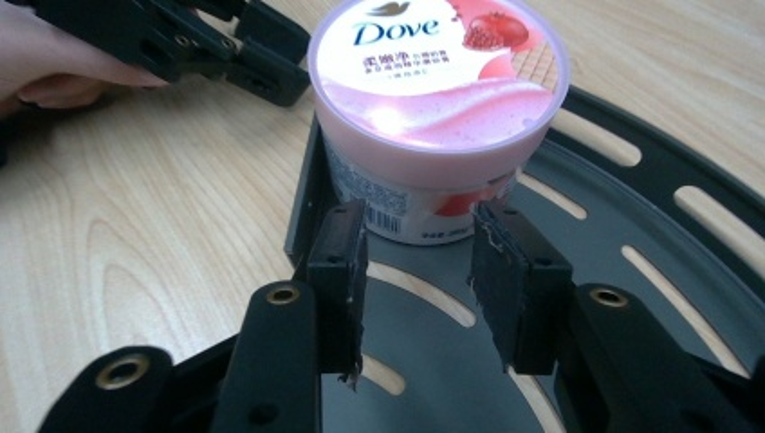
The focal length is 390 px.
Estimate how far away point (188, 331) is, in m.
0.17
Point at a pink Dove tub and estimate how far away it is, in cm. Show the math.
Pixel: (439, 73)
Edge pixels: (320, 122), (549, 122)
Size in pixels = 549 - 320 = 229 px
Actual size ≈ 7.9 cm
Distance from the camera = focal length · actual size / size in pixels = 390 · 7.9 / 229 = 13.5 cm
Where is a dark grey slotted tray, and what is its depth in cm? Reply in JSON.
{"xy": [460, 397], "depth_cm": 15.3}
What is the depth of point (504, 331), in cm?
8.5
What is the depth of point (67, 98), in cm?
20.2
